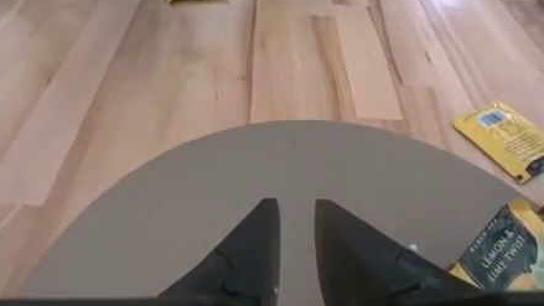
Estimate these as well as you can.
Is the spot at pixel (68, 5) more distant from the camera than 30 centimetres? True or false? True.
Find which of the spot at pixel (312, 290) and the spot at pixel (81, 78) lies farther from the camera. The spot at pixel (81, 78).
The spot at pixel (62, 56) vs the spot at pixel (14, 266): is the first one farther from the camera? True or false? True.
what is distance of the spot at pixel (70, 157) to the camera 30.2 centimetres.
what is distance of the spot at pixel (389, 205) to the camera 29.1 centimetres.
